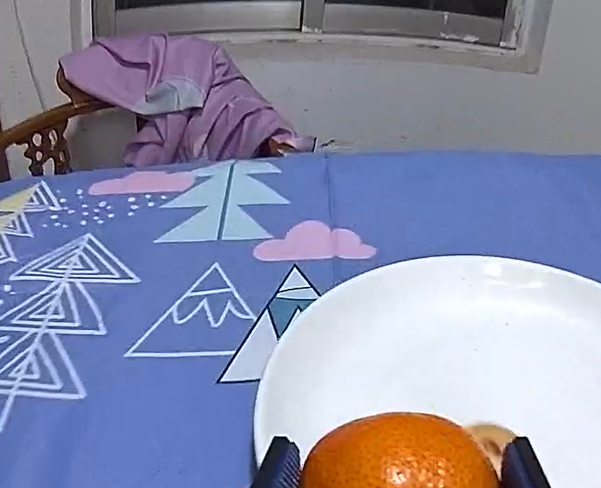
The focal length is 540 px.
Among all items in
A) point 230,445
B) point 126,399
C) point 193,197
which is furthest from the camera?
point 193,197

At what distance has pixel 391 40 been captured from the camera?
1275 mm

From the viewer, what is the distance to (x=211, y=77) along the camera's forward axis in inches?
37.61

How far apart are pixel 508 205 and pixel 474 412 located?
9.99 inches

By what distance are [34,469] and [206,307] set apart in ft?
0.483

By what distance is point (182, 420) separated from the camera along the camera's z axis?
0.845ft

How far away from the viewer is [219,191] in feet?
1.499

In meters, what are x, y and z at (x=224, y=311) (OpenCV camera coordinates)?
(-0.048, 0.041, 0.332)

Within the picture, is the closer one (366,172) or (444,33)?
(366,172)

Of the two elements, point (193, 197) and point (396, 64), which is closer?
point (193, 197)

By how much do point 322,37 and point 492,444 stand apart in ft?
4.050

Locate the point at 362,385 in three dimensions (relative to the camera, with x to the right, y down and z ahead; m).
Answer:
(0.030, 0.071, 0.262)

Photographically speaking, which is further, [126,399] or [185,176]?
[185,176]

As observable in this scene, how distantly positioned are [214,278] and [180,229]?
0.231ft

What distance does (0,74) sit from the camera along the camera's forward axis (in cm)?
115.4

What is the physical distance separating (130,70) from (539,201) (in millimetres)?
792

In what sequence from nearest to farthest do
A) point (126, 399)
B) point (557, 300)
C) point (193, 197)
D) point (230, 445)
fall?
point (230, 445), point (126, 399), point (557, 300), point (193, 197)

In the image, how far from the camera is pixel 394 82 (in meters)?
1.285

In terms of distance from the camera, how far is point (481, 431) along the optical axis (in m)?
0.195

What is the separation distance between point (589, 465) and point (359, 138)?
1196 mm

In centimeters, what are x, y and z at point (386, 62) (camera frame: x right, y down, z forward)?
(19.4, -44.7, 126.2)

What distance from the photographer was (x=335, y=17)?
130.0cm

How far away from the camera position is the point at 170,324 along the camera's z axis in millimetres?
321
